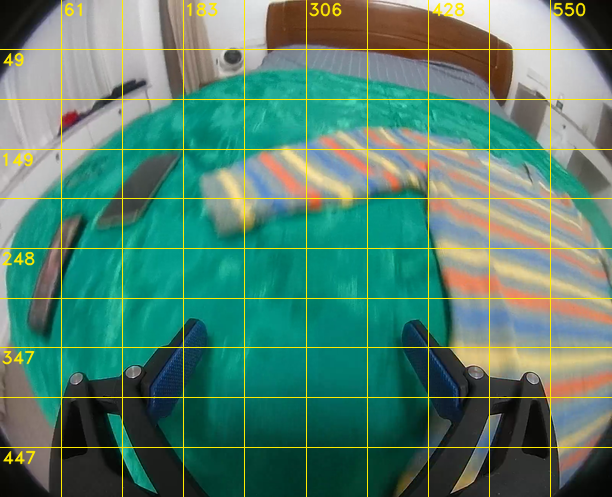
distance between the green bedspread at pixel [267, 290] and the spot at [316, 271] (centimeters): 3
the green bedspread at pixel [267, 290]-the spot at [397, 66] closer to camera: green bedspread at pixel [267, 290]
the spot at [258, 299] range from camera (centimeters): 14
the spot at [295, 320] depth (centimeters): 13
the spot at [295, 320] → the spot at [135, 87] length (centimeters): 208
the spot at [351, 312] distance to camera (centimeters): 13
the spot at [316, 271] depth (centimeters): 15
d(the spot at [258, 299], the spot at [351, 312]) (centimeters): 6
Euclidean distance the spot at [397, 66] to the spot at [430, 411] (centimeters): 147
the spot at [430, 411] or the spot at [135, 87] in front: spot at [430, 411]
